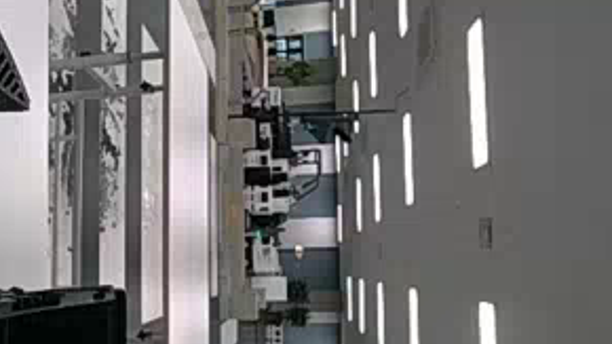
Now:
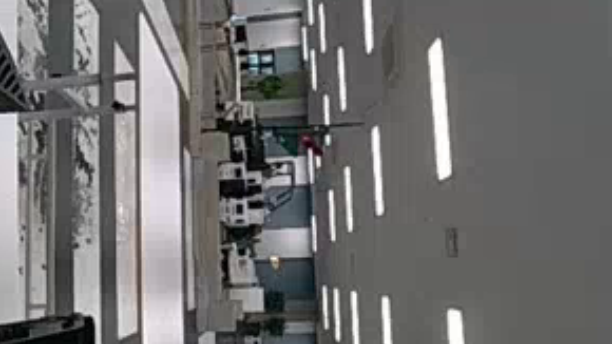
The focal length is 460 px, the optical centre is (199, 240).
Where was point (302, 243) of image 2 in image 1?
[328, 233]
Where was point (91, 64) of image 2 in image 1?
[119, 46]
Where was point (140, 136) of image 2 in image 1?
[167, 119]
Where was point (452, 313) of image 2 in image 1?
[484, 307]
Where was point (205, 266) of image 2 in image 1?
[229, 254]
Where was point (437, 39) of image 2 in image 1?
[478, 19]
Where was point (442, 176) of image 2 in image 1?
[477, 164]
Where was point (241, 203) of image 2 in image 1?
[266, 191]
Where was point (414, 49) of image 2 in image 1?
[452, 31]
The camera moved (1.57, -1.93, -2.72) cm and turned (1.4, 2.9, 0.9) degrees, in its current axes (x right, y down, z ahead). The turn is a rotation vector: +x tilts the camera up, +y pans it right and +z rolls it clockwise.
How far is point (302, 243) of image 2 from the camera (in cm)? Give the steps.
Match in image 1: (328, 233)
Lens distortion: small
Corrected for the turn = (328, 233) rotated by (-1.4, -2.9, -0.9) degrees = (303, 242)
Disparity in x = 303 - 302 = 1 px, too small to triangulate
Estimated depth ~ 1000.5 cm
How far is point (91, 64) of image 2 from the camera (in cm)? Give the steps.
Match in image 1: (119, 46)
Lens distortion: small
Corrected for the turn = (119, 46) rotated by (-1.4, -2.9, -0.9) degrees = (93, 59)
Disparity in y = 59 - 64 = -5 px, too small to triangulate
Estimated depth ~ 277.6 cm
